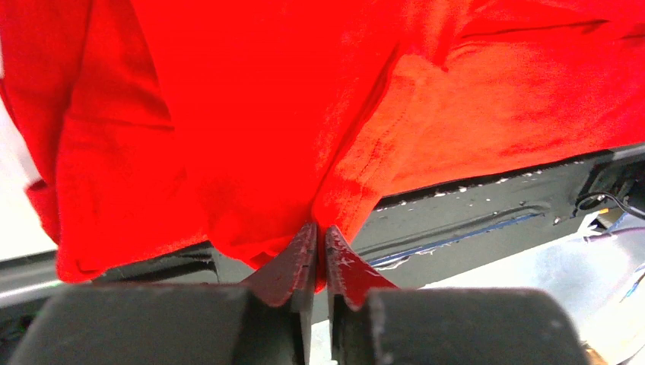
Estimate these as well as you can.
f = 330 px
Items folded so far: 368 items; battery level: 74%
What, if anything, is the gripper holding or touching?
The gripper's tips appear to be touching or pinching the edge of the red fabric.
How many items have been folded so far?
So far, 368 items have been folded.
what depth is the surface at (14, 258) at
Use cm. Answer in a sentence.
It's about 17.6 centimetres away.
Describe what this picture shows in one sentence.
A close-up view from above shows bright red fabric draped over a dark grey surface, with the dark tips of a gripper at the bottom edge.
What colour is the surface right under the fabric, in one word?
Grey
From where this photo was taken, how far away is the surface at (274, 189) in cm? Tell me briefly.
Looks like 16.6 centimetres.
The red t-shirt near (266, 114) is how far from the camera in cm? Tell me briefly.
Estimated at 15.8 centimetres.
